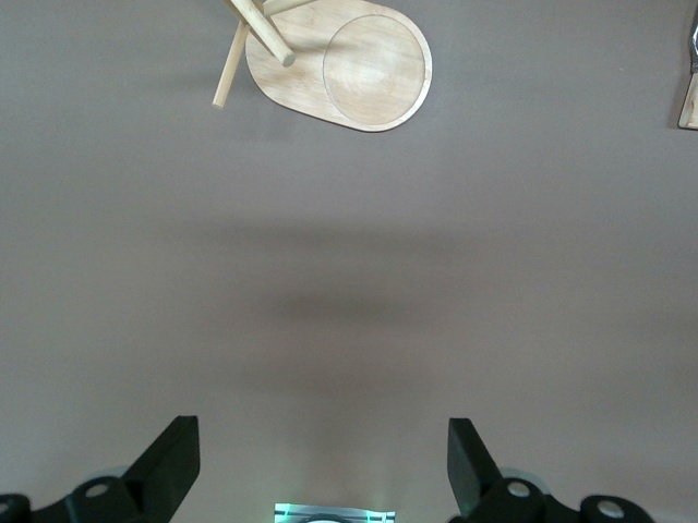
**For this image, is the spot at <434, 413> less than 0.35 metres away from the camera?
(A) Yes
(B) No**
(B)

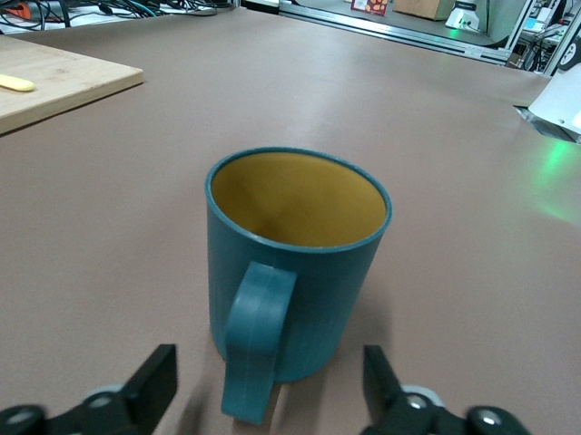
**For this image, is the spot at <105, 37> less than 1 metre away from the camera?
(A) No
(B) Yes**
(B)

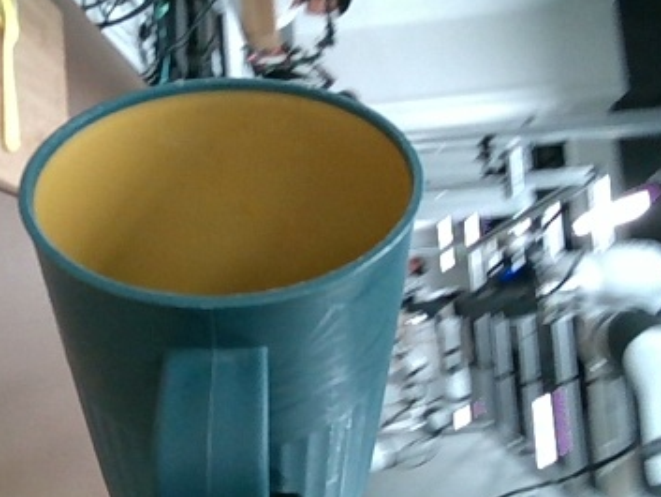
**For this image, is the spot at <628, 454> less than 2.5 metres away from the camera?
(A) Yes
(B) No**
(A)

